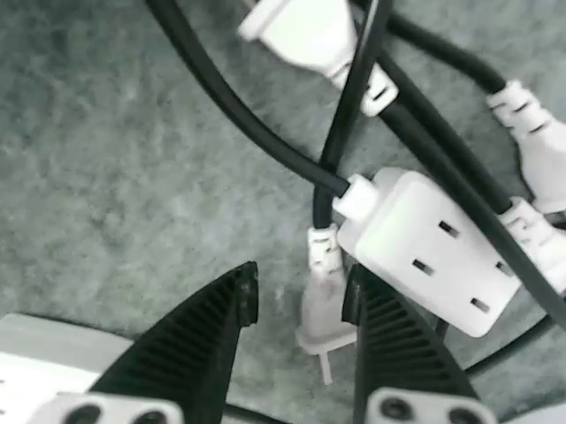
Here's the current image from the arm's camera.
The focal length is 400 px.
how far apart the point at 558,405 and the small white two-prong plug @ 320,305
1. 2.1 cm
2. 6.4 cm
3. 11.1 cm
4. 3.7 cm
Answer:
3
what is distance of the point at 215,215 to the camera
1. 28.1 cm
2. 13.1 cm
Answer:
2
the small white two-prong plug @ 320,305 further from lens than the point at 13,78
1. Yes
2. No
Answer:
1
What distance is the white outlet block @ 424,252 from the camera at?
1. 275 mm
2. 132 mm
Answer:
2
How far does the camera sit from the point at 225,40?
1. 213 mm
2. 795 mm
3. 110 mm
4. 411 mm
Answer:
3
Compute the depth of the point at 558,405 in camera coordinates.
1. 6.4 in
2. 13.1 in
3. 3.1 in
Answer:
1
